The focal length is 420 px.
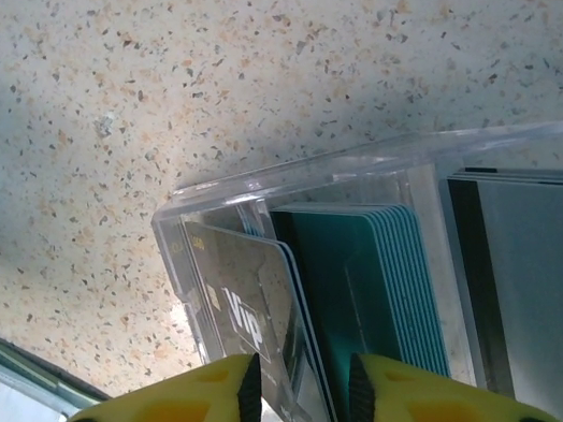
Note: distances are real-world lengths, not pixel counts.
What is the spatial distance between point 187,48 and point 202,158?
0.126 ft

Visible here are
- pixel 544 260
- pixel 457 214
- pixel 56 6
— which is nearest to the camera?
pixel 544 260

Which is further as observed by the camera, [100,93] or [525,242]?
[100,93]

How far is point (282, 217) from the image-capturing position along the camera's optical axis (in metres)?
0.122

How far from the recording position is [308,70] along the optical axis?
14.2 centimetres

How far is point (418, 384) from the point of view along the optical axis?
2.83 inches

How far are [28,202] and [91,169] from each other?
0.034 metres

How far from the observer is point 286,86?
0.474 ft

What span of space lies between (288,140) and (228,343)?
0.239 feet

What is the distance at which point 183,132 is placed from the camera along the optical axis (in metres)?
0.156

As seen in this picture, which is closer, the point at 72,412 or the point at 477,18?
the point at 477,18

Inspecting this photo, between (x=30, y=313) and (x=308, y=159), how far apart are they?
142mm

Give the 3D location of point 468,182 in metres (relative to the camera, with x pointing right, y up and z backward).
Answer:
(0.044, 0.007, -0.096)

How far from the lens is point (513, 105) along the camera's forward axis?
13.0 cm

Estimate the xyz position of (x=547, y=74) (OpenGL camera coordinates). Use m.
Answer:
(0.082, 0.042, -0.126)

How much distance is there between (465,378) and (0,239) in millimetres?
196

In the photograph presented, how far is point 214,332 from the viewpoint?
0.163 m

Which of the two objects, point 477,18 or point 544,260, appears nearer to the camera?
point 544,260

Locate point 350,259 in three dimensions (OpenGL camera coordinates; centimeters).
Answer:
(1.6, -1.1, -9.5)

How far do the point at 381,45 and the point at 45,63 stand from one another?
12.4 cm

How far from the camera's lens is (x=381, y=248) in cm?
8.5

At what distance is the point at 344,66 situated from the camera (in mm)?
139

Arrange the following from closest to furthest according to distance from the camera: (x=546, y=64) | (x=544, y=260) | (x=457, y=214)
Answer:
(x=544, y=260), (x=457, y=214), (x=546, y=64)
